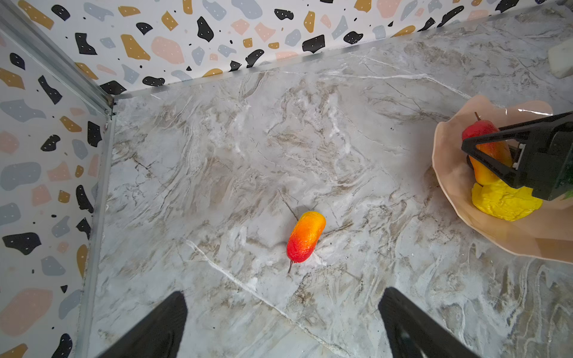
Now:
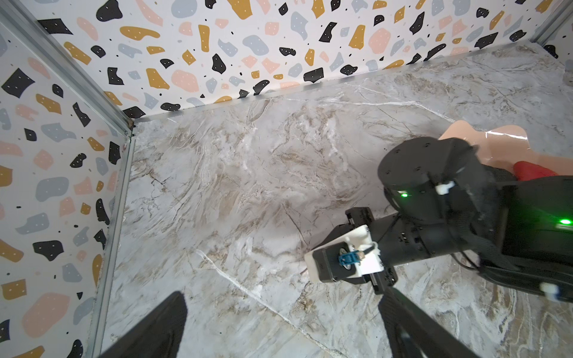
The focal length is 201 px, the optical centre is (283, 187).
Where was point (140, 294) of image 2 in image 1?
[127, 287]
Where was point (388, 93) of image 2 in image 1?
[396, 65]
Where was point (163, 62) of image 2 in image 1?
[140, 26]
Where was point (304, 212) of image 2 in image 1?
[303, 199]
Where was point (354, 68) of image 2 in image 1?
[360, 35]
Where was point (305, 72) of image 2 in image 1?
[304, 40]
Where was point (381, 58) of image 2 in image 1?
[390, 23]
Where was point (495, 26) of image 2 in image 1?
out of view
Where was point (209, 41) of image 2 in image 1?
[192, 1]
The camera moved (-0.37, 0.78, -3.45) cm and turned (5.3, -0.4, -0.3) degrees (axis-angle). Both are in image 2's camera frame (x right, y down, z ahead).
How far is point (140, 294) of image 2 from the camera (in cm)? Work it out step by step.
In image 1: (127, 287)
Lens distortion: small, but non-square pixels can throw off triangulation
Depth by eye: about 34.5 cm
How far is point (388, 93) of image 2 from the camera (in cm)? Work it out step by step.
In image 1: (396, 65)
Lens distortion: small, but non-square pixels can throw off triangulation
Depth by eye: about 50.8 cm
